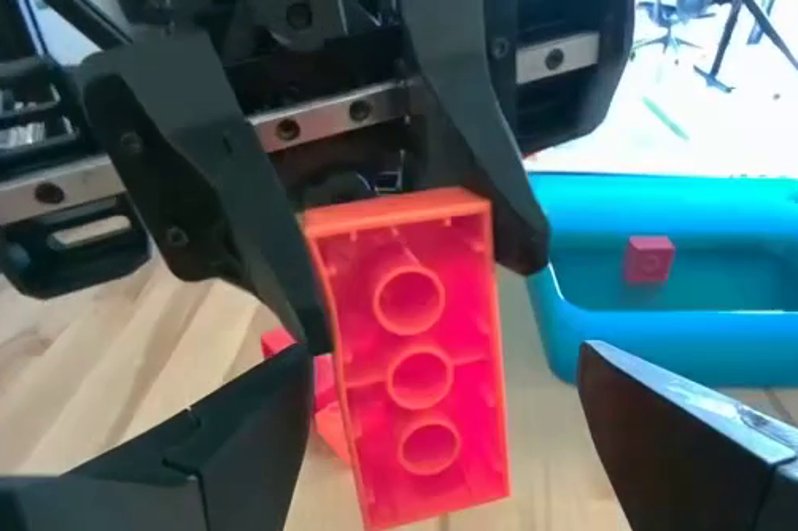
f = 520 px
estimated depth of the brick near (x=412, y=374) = 10 cm.
